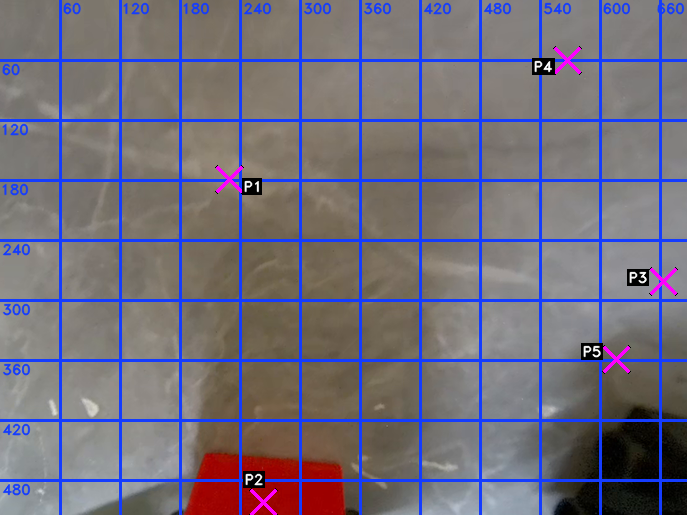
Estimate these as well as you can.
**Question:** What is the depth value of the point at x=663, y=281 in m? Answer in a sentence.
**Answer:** The camera is separated from the point at x=663, y=281 by 0.087 meters.

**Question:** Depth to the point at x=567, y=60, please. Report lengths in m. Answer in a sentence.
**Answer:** Along the camera's viewing axis, the point at x=567, y=60 is 0.076 meters out.

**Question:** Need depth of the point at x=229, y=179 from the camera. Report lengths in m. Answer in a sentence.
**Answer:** The point at x=229, y=179 appears at a camera distance of 0.076 meters.

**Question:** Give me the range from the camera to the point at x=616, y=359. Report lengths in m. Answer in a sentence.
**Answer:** Relative to the camera, the point at x=616, y=359 sits at a depth of 0.091 meters.

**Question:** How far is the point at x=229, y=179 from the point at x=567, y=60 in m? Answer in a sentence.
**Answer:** The real-world distance between the point at x=229, y=179 and the point at x=567, y=60 is approximately 0.056 meters.

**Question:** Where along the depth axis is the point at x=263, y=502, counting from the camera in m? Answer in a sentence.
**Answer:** The scene depth at the point at x=263, y=502 is 0.080 meters.

